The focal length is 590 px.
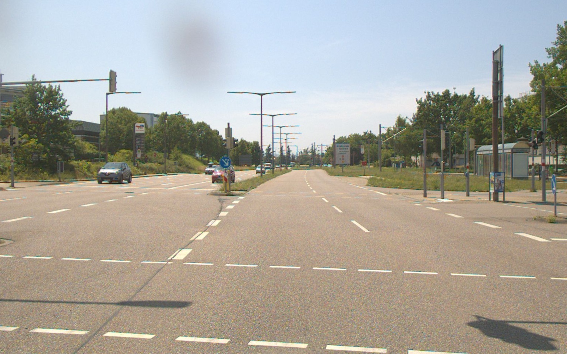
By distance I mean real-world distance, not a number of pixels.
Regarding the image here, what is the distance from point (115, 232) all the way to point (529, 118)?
61.2 meters

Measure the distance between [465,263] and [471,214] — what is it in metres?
10.6

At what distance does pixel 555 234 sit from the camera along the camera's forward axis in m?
13.6

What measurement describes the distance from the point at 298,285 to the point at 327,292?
47cm

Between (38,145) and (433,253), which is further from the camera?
(38,145)

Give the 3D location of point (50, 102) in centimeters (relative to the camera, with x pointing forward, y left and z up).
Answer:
(6030, 2338, 720)

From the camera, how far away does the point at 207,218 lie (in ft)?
57.0

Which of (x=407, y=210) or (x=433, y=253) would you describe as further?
(x=407, y=210)

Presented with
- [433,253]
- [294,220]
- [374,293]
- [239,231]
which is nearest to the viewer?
[374,293]

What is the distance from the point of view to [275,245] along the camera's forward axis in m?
11.7

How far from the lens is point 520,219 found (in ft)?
58.1

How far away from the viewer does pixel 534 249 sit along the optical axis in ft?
36.8

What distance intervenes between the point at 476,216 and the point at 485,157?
126 ft

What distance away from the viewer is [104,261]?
9.62 m

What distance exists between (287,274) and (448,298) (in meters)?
2.45

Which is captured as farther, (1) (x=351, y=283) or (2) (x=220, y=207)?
(2) (x=220, y=207)

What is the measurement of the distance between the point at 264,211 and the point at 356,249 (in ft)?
30.3

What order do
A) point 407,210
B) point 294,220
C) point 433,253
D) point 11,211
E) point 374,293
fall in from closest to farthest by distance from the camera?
point 374,293 → point 433,253 → point 294,220 → point 11,211 → point 407,210

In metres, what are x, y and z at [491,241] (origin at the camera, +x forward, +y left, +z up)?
(12.39, -4.37, -1.29)

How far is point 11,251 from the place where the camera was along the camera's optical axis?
34.8 feet

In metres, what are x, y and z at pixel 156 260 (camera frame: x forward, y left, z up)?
(9.81, 2.07, -1.30)

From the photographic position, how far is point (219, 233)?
13.4 meters

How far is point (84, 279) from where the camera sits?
8123 mm
